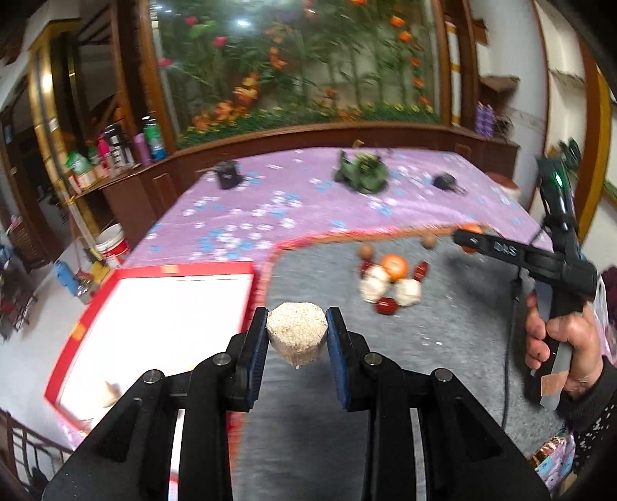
Tell me how far into the scene the surface at 235,300 sits, measured from the camera.
a: 11.1 inches
b: 23.9 inches
a
At what distance from the camera does the surface at 334,190 appear?
a: 79.9 inches
b: 39.2 inches
c: 19.2 inches
d: 162.9 inches
c
For the log: distance between the surface at 328,127 and the surface at 451,186?
a: 37.8 inches
b: 17.6 inches
a
Give the depth of the surface at 176,167 relative to the camera.
a: 188.6 inches
b: 53.2 inches
c: 100.2 inches
d: 355.2 inches
b
how far away is the surface at 451,186 from the camera in this shot
a: 61.0 inches
b: 17.2 inches
c: 32.4 inches
b
Tell me how far into the scene the surface at 328,127 sits, measured from the camera.
a: 95.1 inches
b: 23.6 inches
c: 47.3 inches
d: 191.1 inches
c
So how far away from us is the surface at 302,130 in this picture?
a: 201.4 inches
b: 98.1 inches
c: 47.7 inches
c
Depth estimate for the surface at 136,252, please.
a: 15.5 inches
b: 7.1 inches
c: 74.2 inches
d: 33.9 inches
a
